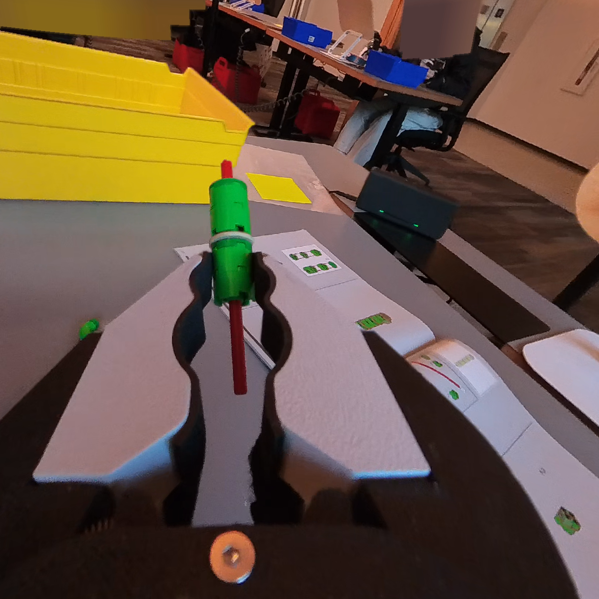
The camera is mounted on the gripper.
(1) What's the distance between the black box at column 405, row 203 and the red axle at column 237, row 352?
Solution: The distance of the black box at column 405, row 203 from the red axle at column 237, row 352 is about 18.9 inches.
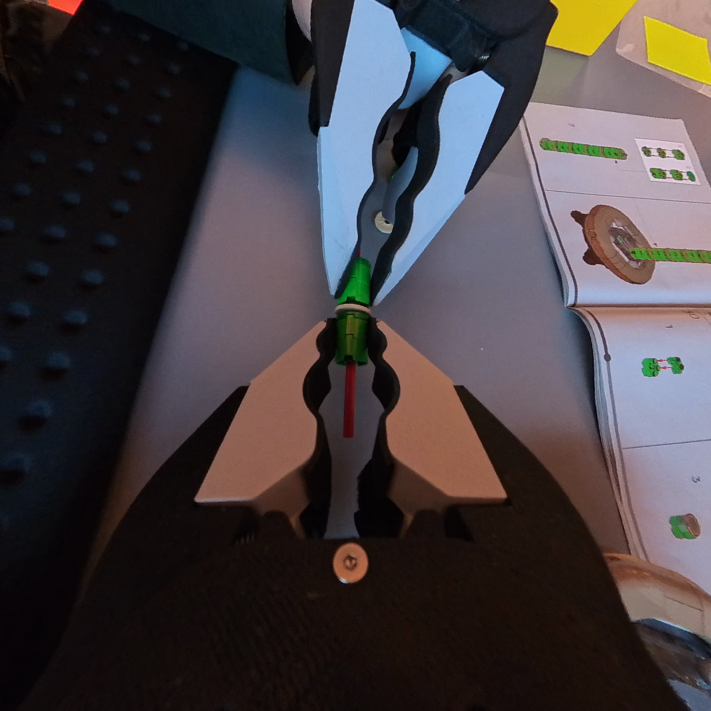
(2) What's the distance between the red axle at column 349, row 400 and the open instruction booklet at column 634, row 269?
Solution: The distance of the red axle at column 349, row 400 from the open instruction booklet at column 634, row 269 is about 9.5 inches.
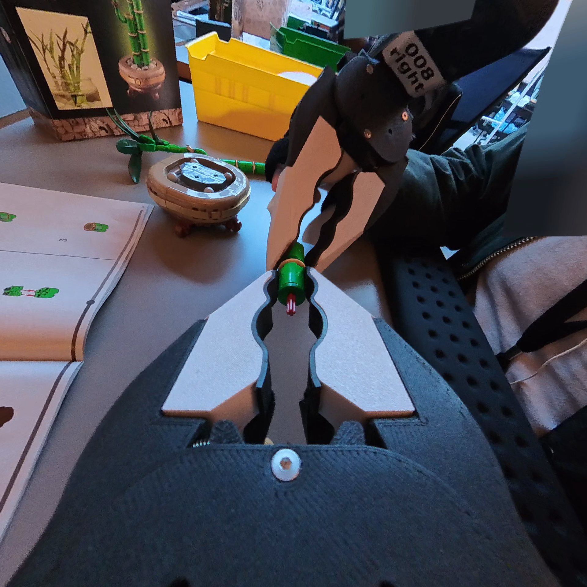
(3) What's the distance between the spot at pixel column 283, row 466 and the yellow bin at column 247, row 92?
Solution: The distance of the spot at pixel column 283, row 466 from the yellow bin at column 247, row 92 is about 21.3 inches.
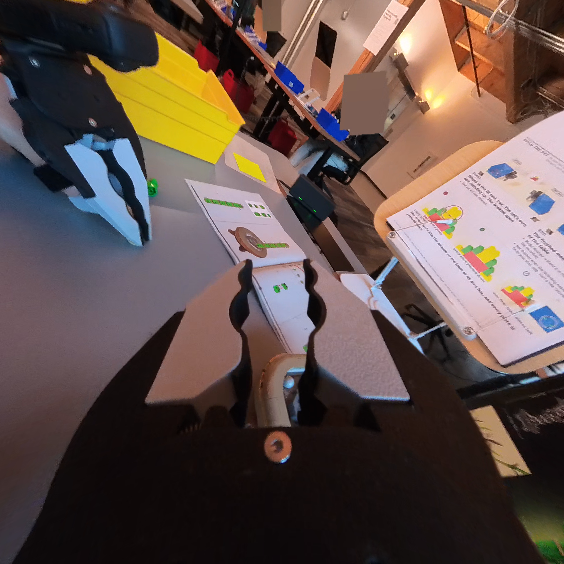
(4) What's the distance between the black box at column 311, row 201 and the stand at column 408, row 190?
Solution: The distance of the black box at column 311, row 201 from the stand at column 408, row 190 is about 10.1 inches.
